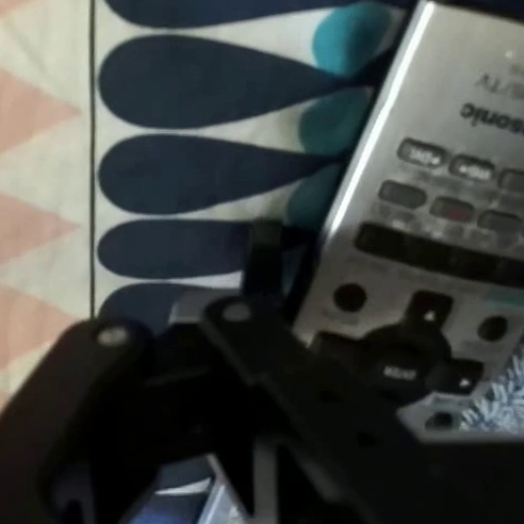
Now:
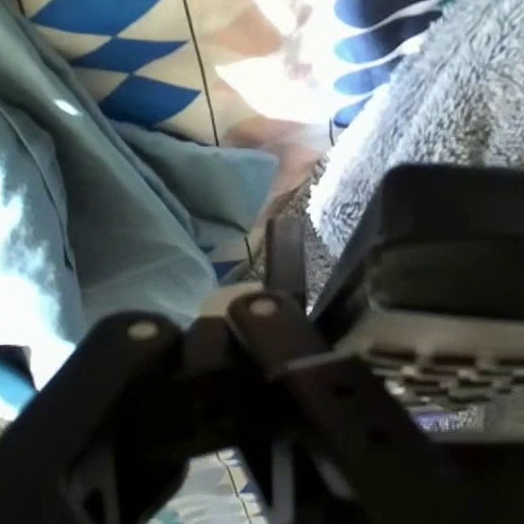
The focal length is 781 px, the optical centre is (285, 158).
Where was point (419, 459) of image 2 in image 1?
on the gripper
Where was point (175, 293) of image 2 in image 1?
out of view
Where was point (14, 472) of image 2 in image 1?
on the gripper
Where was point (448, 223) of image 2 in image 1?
moved
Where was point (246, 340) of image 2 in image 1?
on the gripper
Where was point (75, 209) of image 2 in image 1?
out of view
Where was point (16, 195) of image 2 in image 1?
out of view
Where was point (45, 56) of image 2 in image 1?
out of view
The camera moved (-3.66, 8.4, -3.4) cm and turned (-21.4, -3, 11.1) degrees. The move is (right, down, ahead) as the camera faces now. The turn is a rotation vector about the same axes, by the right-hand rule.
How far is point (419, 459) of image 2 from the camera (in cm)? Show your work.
Same point in image 1: it moves with the camera, so can't triangulate
Depth by eye ≈ 8.2 cm
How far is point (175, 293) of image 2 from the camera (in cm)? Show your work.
Same point in image 1: out of view, so can't triangulate
Depth by eye ≈ 32.1 cm
